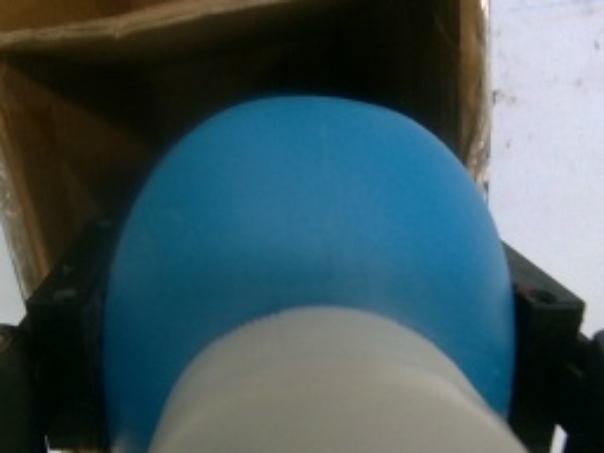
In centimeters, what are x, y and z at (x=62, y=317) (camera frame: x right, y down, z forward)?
(-3.5, 1.3, 7.0)

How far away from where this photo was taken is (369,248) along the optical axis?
0.072 meters

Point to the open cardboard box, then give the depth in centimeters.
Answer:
[36, 107], 11.4 centimeters

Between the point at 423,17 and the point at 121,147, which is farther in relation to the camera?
the point at 121,147

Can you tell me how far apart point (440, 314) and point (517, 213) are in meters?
0.225

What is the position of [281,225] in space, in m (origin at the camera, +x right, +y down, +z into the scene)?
(-0.003, 0.000, 0.071)

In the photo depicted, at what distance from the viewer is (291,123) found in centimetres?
8.0

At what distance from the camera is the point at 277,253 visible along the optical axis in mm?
70

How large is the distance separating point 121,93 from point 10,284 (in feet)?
0.503

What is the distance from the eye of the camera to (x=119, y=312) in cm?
7.4

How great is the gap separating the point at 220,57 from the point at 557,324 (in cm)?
19.5

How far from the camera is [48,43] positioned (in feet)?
0.315

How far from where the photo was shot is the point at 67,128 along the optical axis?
132 mm

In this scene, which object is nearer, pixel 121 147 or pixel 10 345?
pixel 10 345

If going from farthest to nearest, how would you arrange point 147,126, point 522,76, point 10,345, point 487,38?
point 522,76
point 147,126
point 487,38
point 10,345

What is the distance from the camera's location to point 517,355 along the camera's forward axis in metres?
0.084

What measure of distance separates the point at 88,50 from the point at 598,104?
24.8 cm

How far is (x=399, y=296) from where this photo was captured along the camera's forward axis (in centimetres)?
7.2
